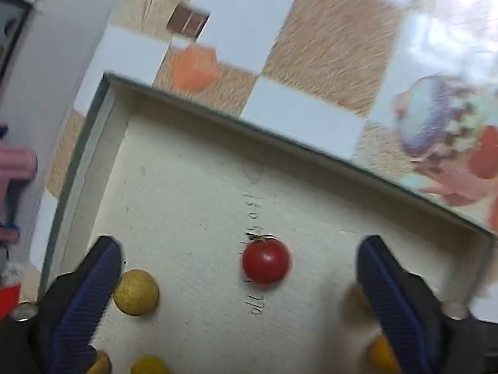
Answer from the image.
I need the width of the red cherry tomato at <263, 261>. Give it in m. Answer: approximately 0.022m
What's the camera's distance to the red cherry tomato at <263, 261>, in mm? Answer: approximately 145mm
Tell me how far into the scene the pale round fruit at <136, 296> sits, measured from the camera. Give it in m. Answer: approximately 0.166m
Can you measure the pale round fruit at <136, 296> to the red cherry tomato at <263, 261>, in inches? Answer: approximately 2.9in
